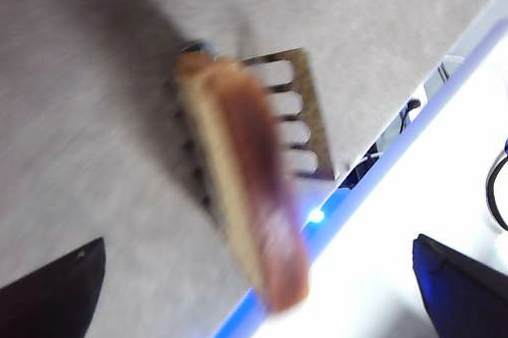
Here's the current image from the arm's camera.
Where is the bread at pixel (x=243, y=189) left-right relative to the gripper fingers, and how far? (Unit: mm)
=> left 8
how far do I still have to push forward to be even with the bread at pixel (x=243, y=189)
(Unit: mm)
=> 63
